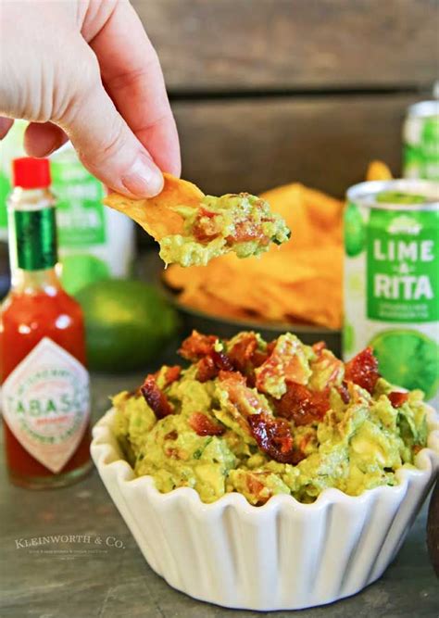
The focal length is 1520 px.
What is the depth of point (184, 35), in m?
1.117
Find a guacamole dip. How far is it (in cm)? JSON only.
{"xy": [269, 421], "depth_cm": 63.1}
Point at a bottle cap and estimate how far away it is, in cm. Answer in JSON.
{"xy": [31, 172], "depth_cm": 70.8}
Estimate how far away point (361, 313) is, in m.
0.763
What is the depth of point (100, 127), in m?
0.597
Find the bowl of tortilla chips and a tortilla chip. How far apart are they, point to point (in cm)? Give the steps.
Bowl of tortilla chips: at (276, 274), depth ≈ 86.6 cm
Tortilla chip: at (159, 207), depth ≈ 64.5 cm
Offset across the image ≈ 6.3 cm
Depth offset = 86.6 − 64.5 = 22.1 cm
Straight-line distance = √(offset across the image² + depth offset²) = √(6.3² + 22.1²) = 23.0 cm
